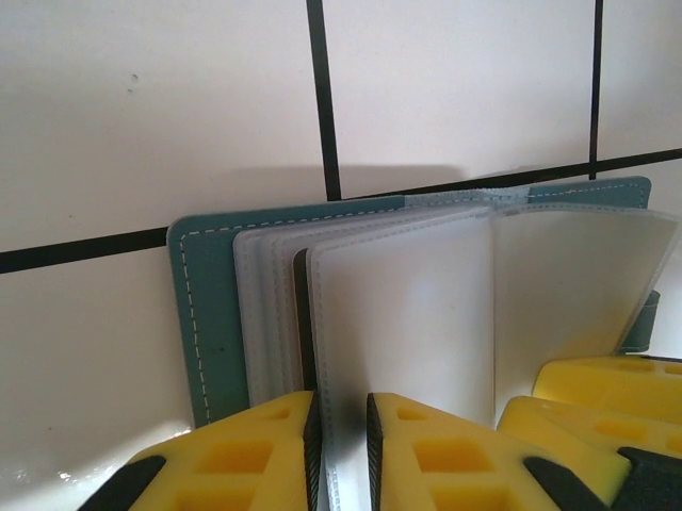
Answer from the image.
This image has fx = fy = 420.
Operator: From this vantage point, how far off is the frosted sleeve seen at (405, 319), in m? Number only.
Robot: 0.10
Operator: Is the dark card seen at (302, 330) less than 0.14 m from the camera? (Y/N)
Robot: Y.
